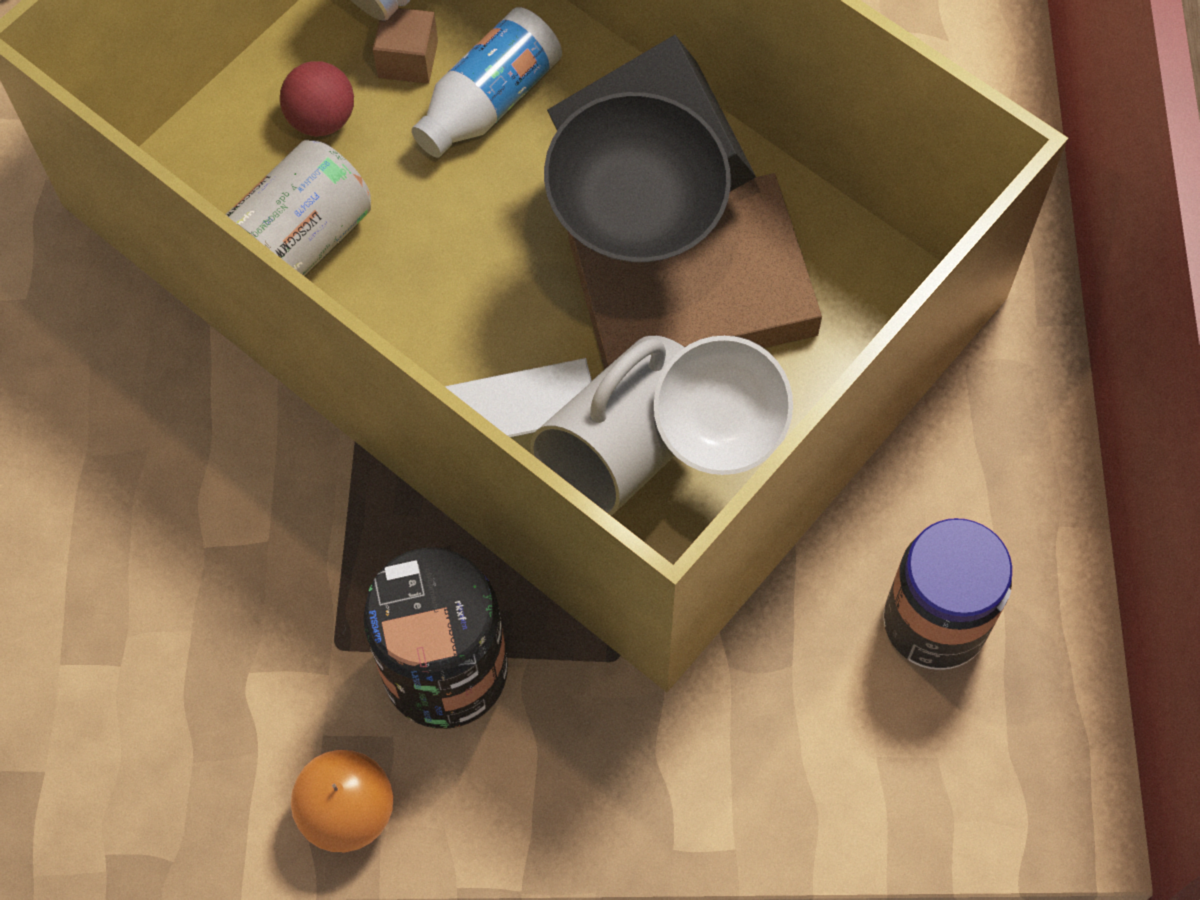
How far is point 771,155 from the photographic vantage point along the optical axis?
154.5 cm

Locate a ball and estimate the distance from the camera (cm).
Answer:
(316, 98), 150.8 cm

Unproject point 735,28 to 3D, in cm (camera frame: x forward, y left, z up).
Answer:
(146.0, -9.9, 30.7)

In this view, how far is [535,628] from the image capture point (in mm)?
1395

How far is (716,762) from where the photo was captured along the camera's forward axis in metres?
1.357

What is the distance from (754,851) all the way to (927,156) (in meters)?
0.497

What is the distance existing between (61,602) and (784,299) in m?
0.559

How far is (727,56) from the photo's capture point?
4.913ft

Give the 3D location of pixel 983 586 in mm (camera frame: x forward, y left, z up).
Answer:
(1287, -246, -88)

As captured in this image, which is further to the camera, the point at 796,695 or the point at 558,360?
the point at 558,360

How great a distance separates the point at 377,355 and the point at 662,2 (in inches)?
16.58

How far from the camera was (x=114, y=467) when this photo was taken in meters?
1.448

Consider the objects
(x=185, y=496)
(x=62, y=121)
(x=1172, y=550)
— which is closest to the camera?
(x=1172, y=550)

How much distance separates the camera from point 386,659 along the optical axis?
4.143 feet

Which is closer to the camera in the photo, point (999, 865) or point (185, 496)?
point (999, 865)

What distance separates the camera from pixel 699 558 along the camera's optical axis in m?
1.185

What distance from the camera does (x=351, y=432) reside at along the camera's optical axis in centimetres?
144.1

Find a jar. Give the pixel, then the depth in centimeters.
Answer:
(948,593), 128.6 centimeters

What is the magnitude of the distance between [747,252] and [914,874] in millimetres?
462
